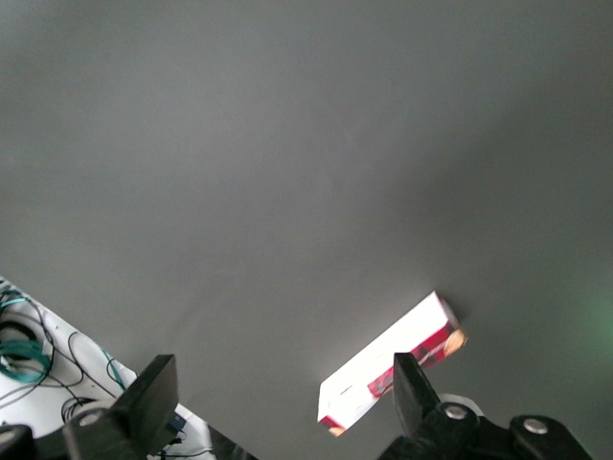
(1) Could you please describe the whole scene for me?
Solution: A white and red carton with some orange on it lies on a plain grey surface, close to one of the dark gripper parts at the bottom of the view. In the lower left corner, black and teal cables lie tangled on a white surface. The rest of the grey surface looks empty.
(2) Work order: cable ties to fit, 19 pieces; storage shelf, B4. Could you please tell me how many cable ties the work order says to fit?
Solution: The work order says to fit 19 pieces.
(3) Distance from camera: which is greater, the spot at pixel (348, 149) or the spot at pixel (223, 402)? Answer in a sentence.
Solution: Of the spot at pixel (348, 149) and the spot at pixel (223, 402), the more remote from the camera is the spot at pixel (223, 402).
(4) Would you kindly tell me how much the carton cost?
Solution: I'm afraid the photo doesn't show what it cost, so I can't tell.
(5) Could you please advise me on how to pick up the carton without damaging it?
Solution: Grip its sides gently, without crushing.
